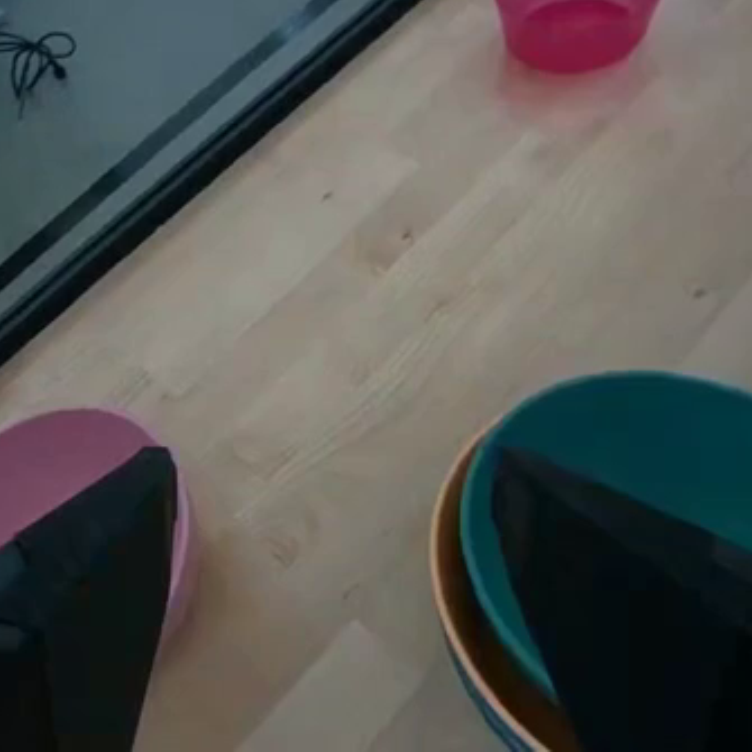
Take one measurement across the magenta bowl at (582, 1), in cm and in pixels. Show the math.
Physical size ~ 10.7 cm
Edge pixels: (497, 8), (656, 8)
Size in pixels = 656 - 497 = 159 px
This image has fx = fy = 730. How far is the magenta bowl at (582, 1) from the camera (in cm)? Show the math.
Distance = focal length * physical size / size in pixels = 730 * 10.7 / 159 = 49.1 cm
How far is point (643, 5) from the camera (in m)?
0.508
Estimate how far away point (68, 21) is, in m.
2.279
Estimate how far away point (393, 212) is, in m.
0.498
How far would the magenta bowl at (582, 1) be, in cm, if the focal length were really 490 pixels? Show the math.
Distance = focal length * physical size / size in pixels = 490 * 10.7 / 159 = 33.0 cm
